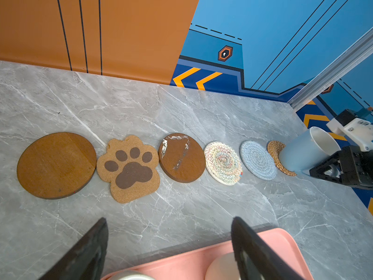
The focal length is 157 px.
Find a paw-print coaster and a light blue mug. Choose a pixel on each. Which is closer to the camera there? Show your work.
Paw-print coaster: at (129, 168), depth ≈ 29.3 cm
Light blue mug: at (305, 153), depth ≈ 37.3 cm
Compare the depths: 29.3 < 37.3
Closer to the camera: paw-print coaster
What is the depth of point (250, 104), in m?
0.570
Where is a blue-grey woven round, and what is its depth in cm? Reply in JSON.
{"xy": [257, 160], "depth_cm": 41.8}
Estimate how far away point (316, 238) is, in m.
0.353
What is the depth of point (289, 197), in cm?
39.2
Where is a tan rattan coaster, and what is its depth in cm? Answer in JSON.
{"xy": [274, 153], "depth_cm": 45.7}
